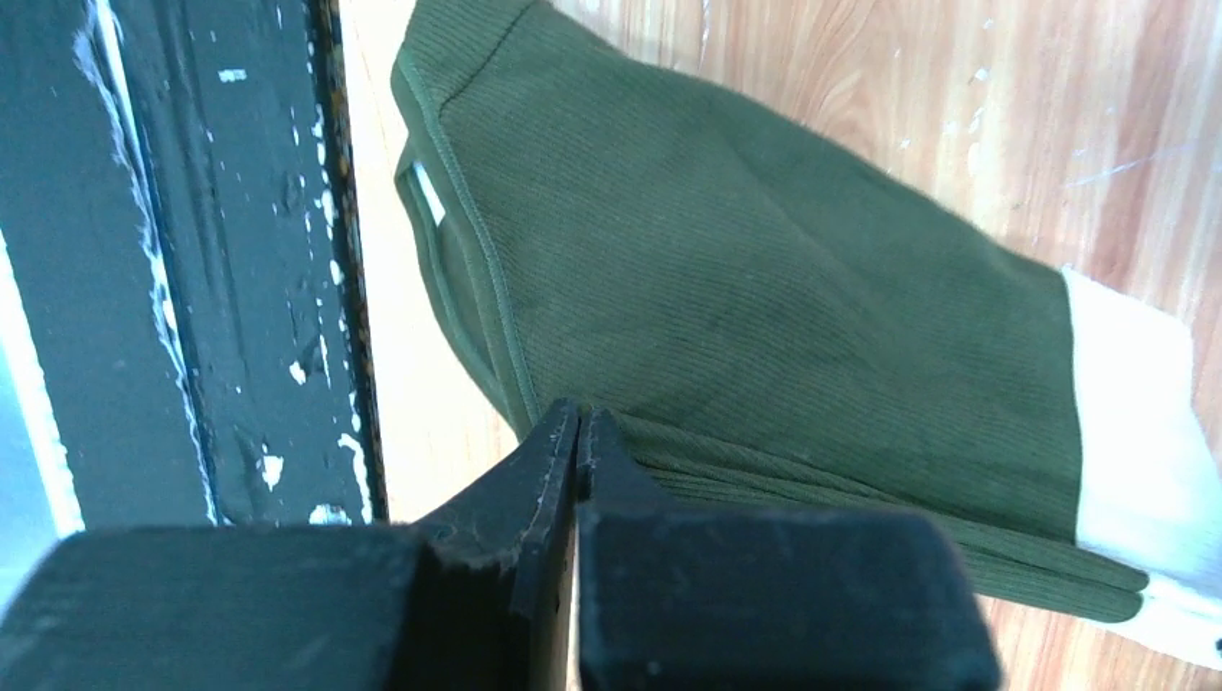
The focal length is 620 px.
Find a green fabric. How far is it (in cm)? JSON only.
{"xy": [689, 272], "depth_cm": 20.5}
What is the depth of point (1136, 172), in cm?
20.8
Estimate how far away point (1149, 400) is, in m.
0.231
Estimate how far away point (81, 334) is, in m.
0.226
